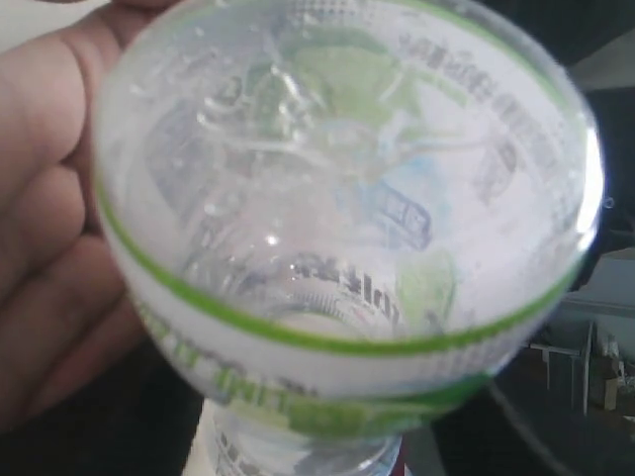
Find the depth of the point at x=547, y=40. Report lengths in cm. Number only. 46.3
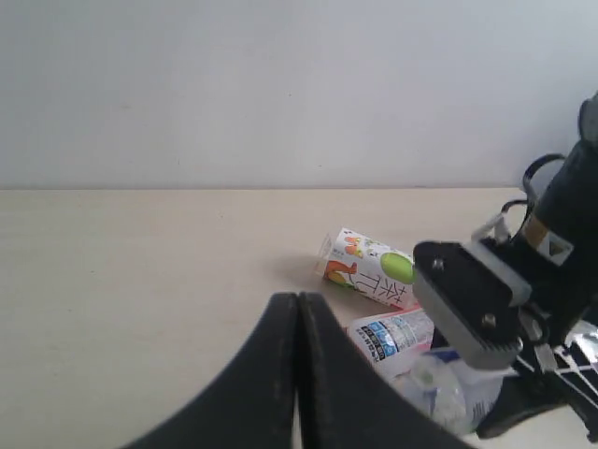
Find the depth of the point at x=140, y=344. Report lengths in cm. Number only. 45.6
